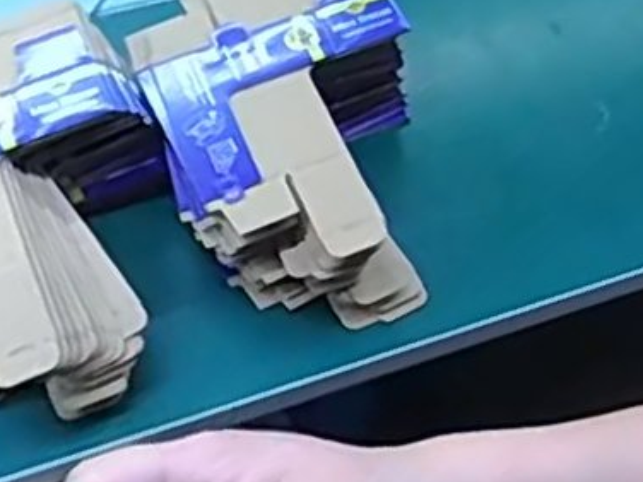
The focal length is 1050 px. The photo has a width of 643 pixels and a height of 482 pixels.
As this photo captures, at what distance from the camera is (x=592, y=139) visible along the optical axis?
596mm

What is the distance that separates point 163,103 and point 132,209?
5.8cm

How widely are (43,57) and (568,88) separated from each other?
0.986 ft

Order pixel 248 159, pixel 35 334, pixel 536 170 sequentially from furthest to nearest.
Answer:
pixel 536 170
pixel 248 159
pixel 35 334

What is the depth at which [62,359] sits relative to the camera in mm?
474

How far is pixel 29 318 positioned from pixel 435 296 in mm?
196

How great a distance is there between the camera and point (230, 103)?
0.55m

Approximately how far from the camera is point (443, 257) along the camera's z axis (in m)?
0.55

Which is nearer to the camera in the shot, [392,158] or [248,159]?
[248,159]

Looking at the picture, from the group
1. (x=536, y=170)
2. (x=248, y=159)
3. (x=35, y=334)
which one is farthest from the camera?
(x=536, y=170)

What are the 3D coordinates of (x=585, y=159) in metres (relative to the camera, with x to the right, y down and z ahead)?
(0.150, -0.046, 0.586)

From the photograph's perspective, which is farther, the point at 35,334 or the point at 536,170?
the point at 536,170

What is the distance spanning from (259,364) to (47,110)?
0.540 feet

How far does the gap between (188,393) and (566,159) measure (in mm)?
246

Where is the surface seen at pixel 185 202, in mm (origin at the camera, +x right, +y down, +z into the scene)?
(-67, -20, 539)

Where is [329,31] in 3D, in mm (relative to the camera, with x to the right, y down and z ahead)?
(5, -113, 569)

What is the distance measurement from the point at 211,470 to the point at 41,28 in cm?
32.3

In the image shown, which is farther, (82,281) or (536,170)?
(536,170)

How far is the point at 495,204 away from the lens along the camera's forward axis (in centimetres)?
58.2

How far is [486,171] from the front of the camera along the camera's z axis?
0.60 m

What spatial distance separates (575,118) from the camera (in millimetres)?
606

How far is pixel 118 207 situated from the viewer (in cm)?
57.0

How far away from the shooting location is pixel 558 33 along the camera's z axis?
26.04 inches
